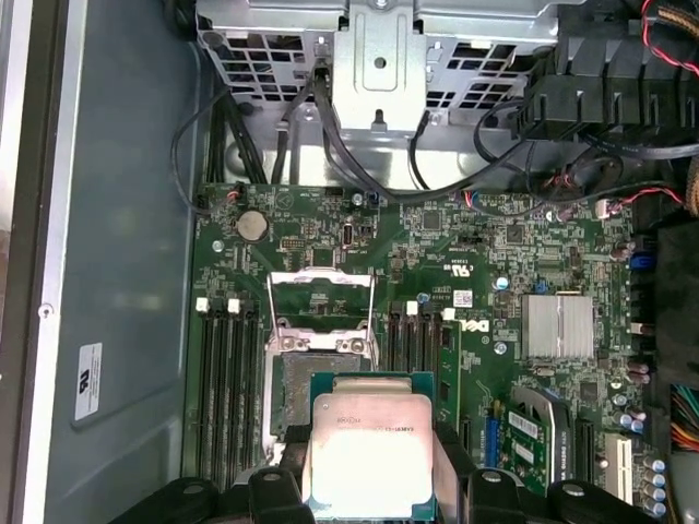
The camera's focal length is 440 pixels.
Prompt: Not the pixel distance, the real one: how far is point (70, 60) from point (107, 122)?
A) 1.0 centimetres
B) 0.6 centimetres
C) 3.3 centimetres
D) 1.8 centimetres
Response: C

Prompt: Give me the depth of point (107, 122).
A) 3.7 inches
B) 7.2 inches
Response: B

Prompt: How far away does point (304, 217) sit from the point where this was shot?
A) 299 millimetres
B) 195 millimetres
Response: A

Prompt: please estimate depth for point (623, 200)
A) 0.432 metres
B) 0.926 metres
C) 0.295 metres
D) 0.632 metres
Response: C

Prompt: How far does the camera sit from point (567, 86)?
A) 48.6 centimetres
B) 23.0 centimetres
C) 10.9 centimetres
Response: B

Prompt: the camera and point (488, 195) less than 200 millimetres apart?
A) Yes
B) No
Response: B

